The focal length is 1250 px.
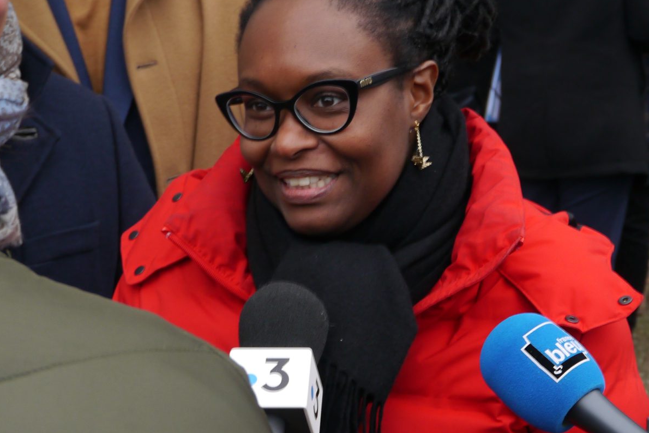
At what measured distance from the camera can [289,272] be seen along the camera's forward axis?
1.82 meters

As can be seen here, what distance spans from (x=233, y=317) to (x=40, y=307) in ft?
2.98

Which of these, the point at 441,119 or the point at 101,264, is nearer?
the point at 441,119

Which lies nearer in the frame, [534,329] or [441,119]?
[534,329]

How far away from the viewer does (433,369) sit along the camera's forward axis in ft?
5.87

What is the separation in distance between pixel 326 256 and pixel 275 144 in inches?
7.1

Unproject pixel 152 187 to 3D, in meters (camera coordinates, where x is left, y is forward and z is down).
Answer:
(0.38, 2.84, -0.06)

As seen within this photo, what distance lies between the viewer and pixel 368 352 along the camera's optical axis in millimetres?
1694

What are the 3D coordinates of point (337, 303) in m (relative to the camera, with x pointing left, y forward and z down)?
(-0.02, 1.74, 0.12)

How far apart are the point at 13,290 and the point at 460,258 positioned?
0.90 metres

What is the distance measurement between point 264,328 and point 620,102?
3.21m

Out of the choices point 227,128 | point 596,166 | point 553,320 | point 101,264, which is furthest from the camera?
point 596,166

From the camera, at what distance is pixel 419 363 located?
1796mm

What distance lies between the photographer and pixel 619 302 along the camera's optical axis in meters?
1.75

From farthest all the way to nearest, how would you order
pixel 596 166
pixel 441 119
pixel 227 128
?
pixel 596 166 → pixel 227 128 → pixel 441 119

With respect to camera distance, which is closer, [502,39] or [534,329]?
[534,329]

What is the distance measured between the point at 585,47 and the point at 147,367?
147 inches

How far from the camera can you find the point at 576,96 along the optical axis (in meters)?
4.50

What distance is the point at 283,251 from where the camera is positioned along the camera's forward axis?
1897 mm

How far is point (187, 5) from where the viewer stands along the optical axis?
294 cm

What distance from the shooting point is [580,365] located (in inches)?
56.5

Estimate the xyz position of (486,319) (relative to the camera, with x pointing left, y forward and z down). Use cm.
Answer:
(-24, 180, 15)

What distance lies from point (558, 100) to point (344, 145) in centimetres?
282
